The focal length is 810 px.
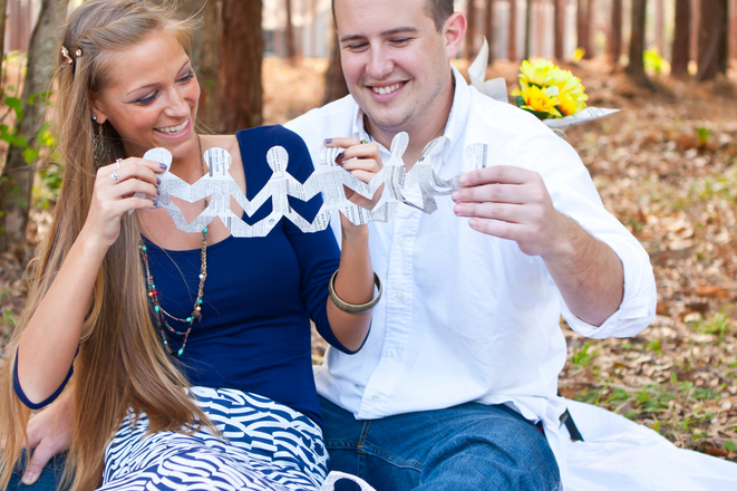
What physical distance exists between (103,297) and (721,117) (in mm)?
9698

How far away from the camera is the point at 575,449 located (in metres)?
3.03

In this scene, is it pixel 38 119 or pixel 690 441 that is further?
pixel 38 119

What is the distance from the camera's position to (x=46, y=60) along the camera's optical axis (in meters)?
4.54

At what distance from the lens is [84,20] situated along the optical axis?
84.1 inches

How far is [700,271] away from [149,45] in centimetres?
444

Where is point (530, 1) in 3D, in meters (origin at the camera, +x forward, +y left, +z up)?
(13.58, -2.72, 4.11)

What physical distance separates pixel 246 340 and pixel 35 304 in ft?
1.89

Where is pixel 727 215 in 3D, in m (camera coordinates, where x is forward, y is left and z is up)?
(6.46, -2.86, 0.24)

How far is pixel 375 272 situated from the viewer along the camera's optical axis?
2.25 metres

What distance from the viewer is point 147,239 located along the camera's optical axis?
7.36 feet

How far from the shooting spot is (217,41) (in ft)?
15.3

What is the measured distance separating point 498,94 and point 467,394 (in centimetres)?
105

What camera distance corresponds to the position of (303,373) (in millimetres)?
2263

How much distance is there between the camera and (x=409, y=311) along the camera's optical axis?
2.33 m

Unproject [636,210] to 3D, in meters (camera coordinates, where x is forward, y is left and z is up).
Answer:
(6.82, -2.25, 0.30)

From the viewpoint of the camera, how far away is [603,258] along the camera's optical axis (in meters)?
1.93

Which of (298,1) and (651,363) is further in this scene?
(298,1)

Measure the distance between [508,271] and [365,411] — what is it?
576 mm

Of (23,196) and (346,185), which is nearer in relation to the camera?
(346,185)

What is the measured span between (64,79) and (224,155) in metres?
0.53

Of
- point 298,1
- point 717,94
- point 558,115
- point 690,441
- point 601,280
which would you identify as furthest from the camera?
point 298,1

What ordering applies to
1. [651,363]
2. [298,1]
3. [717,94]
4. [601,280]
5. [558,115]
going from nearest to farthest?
[601,280] → [558,115] → [651,363] → [717,94] → [298,1]
